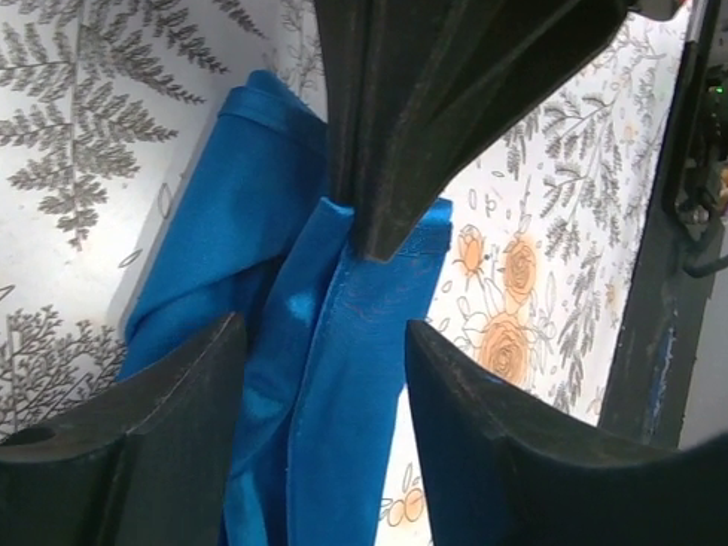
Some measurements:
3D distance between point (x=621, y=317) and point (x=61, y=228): 0.316 m
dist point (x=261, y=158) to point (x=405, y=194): 0.041 m
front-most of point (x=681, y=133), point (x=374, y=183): point (x=374, y=183)
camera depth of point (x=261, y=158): 0.152 m
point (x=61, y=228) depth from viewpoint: 0.136 m
